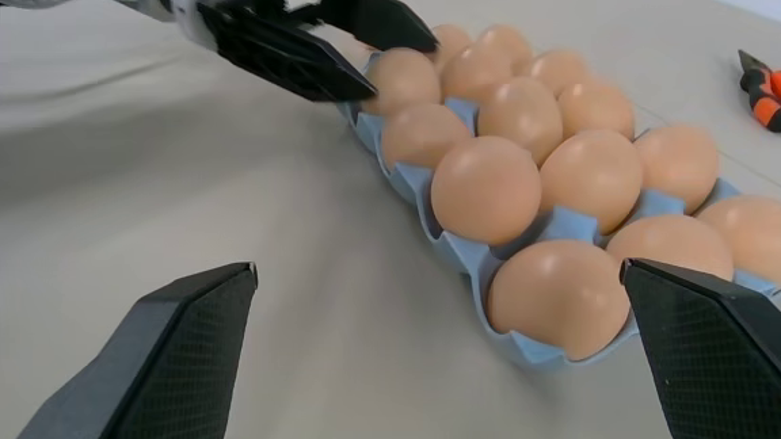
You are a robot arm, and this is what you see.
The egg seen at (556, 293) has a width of forty-four millimetres.
